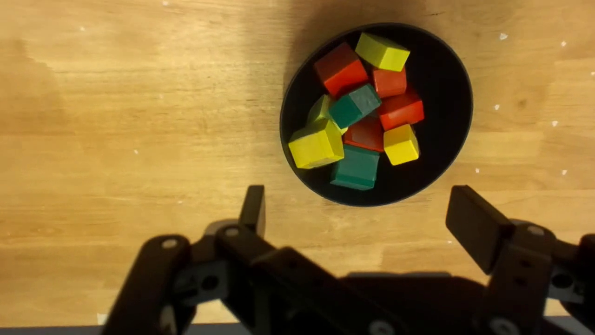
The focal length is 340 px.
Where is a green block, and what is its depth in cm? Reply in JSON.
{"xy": [355, 104], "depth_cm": 30.4}
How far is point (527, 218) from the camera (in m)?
0.436
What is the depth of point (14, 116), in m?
0.359
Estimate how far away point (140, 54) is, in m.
0.333
